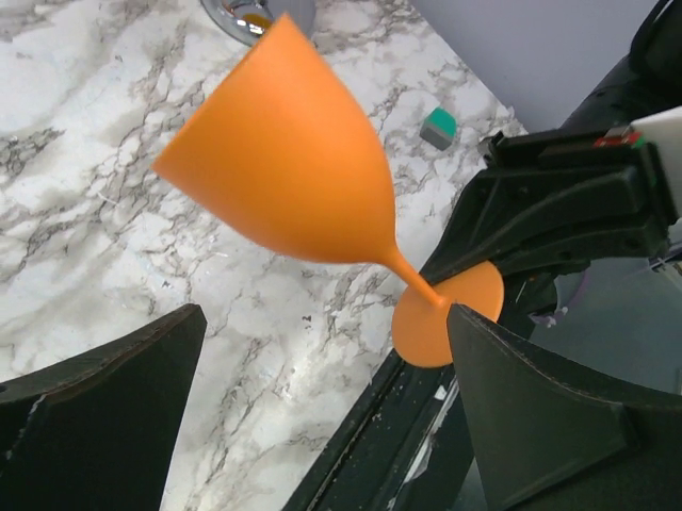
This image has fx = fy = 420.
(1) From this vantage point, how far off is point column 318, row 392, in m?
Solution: 0.406 m
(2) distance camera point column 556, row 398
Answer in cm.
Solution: 7.5 cm
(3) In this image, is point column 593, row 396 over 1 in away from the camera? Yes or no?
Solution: yes
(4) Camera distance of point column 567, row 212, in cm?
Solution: 21.2 cm
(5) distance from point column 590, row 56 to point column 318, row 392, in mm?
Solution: 619 mm
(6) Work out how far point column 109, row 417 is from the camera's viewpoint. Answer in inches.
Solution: 3.5 in
